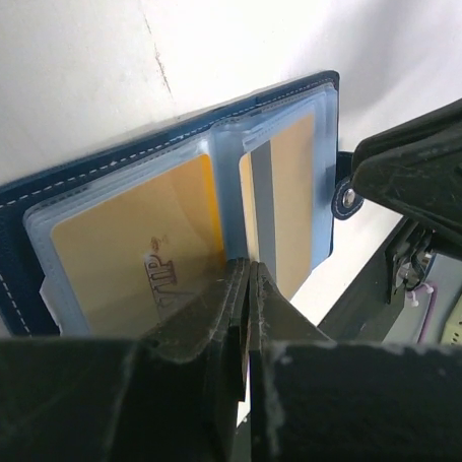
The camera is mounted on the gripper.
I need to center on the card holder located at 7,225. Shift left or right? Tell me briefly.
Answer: To center on the card holder located at 7,225, the arm must translate left.
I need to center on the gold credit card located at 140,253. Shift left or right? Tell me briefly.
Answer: To center on the gold credit card located at 140,253, the arm must translate left.
